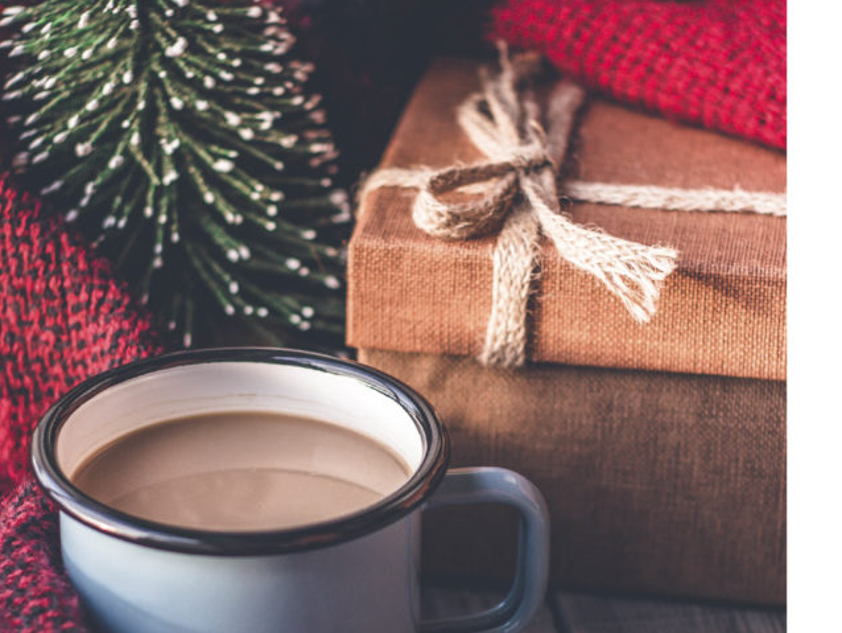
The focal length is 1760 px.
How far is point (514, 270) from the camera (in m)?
0.417
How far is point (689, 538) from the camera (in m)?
0.446
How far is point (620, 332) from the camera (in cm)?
42.0
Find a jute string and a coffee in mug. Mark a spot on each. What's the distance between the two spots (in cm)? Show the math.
Jute string: pixel (535, 202), depth ≈ 42.8 cm
Coffee in mug: pixel (242, 472), depth ≈ 39.5 cm
Difference in the image plane ≈ 9.3 cm
Depth difference = 42.8 − 39.5 = 3.3 cm
Distance = √(difference in the image plane² + depth difference²) = √(9.3² + 3.3²) = 9.9 cm
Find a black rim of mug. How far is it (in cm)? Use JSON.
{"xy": [242, 541], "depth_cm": 34.0}
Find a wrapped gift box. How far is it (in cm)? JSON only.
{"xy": [601, 370], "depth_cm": 43.1}
